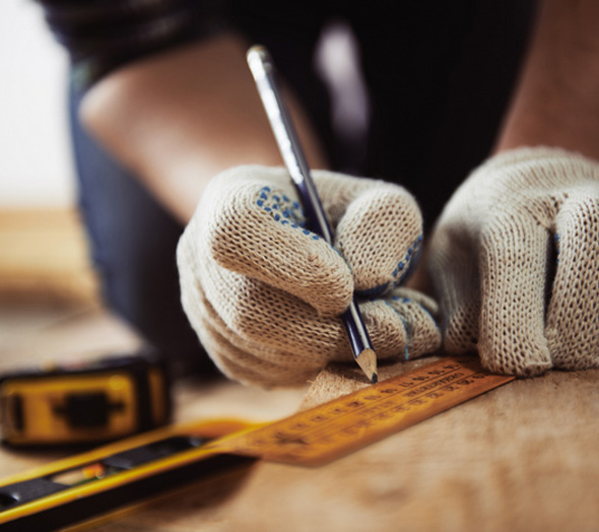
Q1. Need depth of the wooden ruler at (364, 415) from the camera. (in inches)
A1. About 13.4 inches.

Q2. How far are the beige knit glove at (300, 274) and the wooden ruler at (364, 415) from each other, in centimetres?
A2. About 6.0 centimetres.

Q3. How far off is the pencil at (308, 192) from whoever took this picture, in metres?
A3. About 0.395 metres.

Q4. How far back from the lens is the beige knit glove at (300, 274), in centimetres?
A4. About 36.1 centimetres.

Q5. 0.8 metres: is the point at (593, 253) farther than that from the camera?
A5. No.

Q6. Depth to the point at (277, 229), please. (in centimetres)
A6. About 36.2 centimetres.

